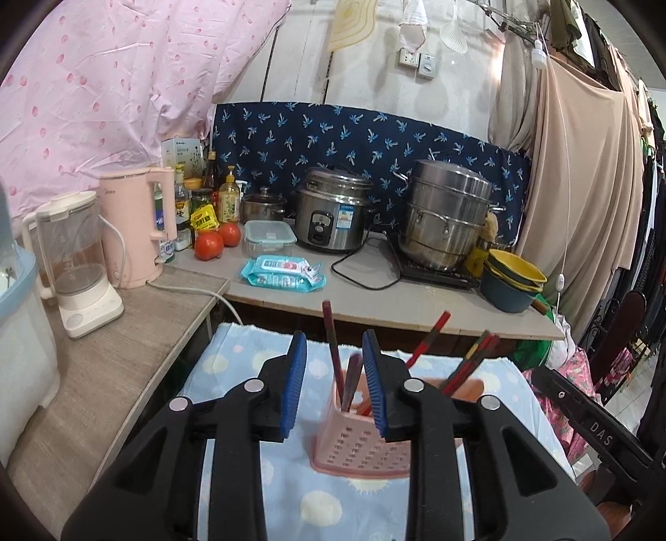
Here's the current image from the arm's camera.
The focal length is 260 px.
Question: What's the distance to point (170, 151) from the camera position, in mm?
Answer: 727 millimeters

Question: how far away is point (490, 405) from point (237, 242)
Use mm.
Answer: 799 millimeters

Question: distance from camera to point (329, 140), in mm?
Answer: 934 millimeters

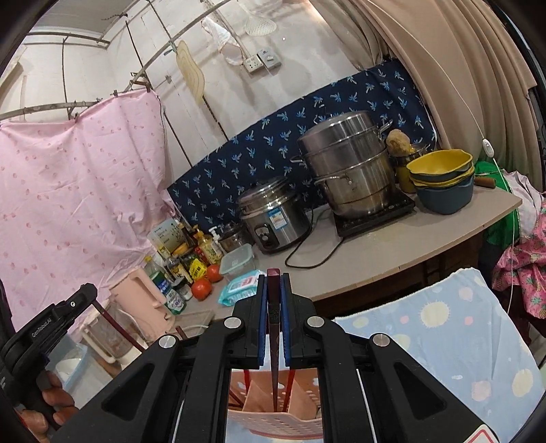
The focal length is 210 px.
Question: What's the distance to point (194, 274) from the camera position, in mm?
Answer: 951 millimeters

Question: how far away is point (260, 172) from point (239, 168)
Use mm.
Answer: 114 millimeters

Question: distance from camera to point (260, 172), in mm?
Answer: 1019 millimeters

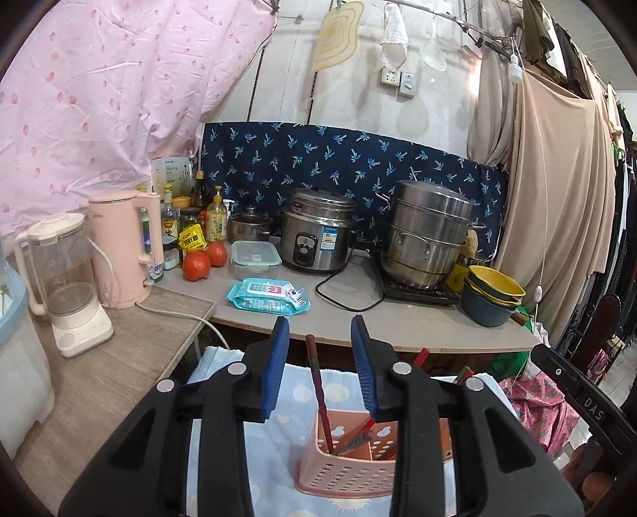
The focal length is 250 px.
Question: What's the distance to point (155, 156) from the camera position, in mm?
Answer: 721 millimeters

Question: how far away is point (419, 115) from point (155, 156)
Use mm.
Answer: 1171 millimeters

Question: distance from camera to point (188, 406), in mm?
Answer: 61 millimeters

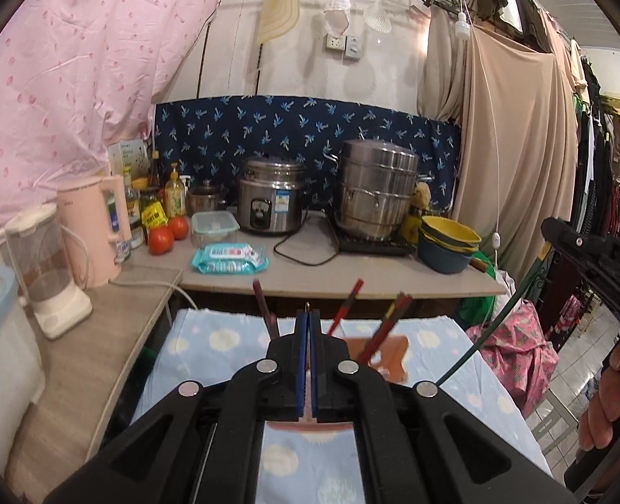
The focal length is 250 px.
Question: What's the distance to point (281, 298) from the camera position, in mm?
Answer: 629 millimeters

Question: how far away is point (498, 219) from point (396, 287)
Use mm.
Answer: 912 millimeters

Question: distance from camera to point (388, 135), in mm?
Answer: 1020 millimeters

